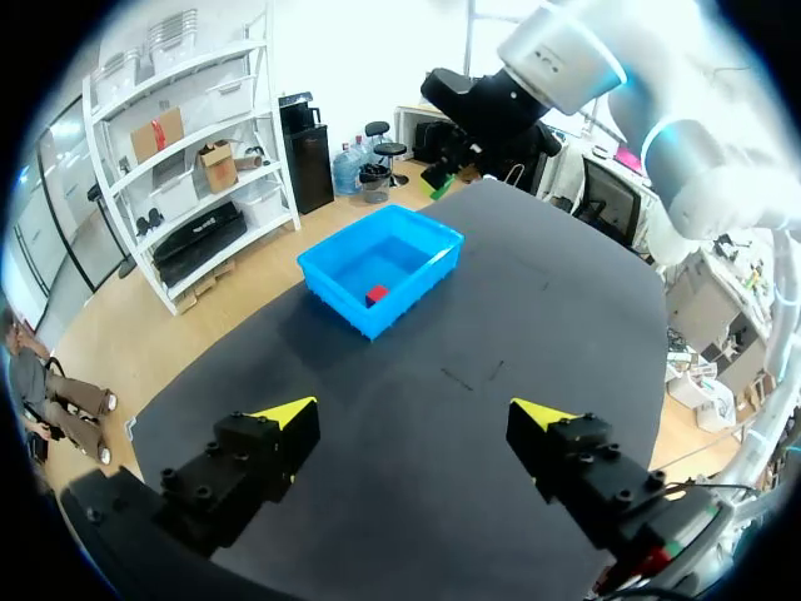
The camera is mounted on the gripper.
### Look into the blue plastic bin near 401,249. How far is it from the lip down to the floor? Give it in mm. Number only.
69

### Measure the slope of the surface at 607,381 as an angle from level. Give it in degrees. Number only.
0

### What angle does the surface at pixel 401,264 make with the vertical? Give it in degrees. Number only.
90

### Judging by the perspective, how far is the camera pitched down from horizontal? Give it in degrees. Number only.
48

